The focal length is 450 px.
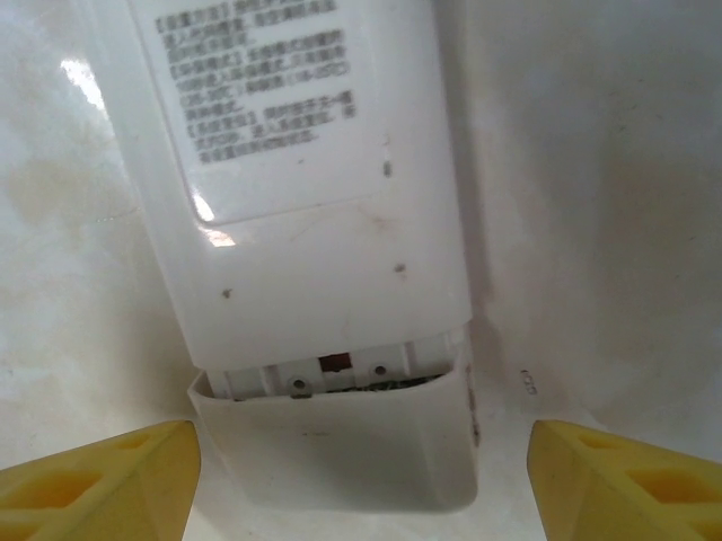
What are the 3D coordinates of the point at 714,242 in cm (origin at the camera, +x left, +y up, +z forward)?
(-7.3, 0.7, 9.0)

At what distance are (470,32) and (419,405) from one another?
0.067m

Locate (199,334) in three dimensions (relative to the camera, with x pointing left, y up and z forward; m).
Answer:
(0.029, -0.010, 0.079)

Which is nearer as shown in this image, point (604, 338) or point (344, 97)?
point (344, 97)

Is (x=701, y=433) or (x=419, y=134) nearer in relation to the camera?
(x=419, y=134)

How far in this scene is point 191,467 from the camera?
0.090 metres

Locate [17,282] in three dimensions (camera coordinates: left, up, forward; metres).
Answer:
(0.072, -0.001, 0.092)

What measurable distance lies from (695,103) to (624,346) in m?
0.051

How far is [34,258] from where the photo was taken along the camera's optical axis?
0.090 m

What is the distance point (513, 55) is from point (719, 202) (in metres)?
0.051

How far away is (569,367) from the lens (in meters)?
0.099

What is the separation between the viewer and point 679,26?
7.8 centimetres

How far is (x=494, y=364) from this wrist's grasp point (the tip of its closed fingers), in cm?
3.3

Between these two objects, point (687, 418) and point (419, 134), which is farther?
point (687, 418)

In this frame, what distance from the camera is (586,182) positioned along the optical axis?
87 millimetres

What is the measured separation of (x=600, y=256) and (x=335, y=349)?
0.058m

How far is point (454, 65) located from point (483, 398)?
0.070m

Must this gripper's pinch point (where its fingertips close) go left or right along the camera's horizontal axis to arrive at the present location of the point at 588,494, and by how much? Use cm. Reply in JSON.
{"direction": "right", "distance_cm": 3.6}

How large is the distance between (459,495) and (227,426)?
0.157ft

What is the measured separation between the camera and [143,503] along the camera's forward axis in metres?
0.072

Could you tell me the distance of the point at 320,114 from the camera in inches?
2.58

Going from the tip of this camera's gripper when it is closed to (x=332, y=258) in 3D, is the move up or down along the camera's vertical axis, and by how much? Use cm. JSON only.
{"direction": "up", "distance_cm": 3.8}

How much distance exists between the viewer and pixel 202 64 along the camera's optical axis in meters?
0.064

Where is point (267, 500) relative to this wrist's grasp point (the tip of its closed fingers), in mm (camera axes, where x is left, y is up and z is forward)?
(20, -12, -1)

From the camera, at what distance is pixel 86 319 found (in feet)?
0.310
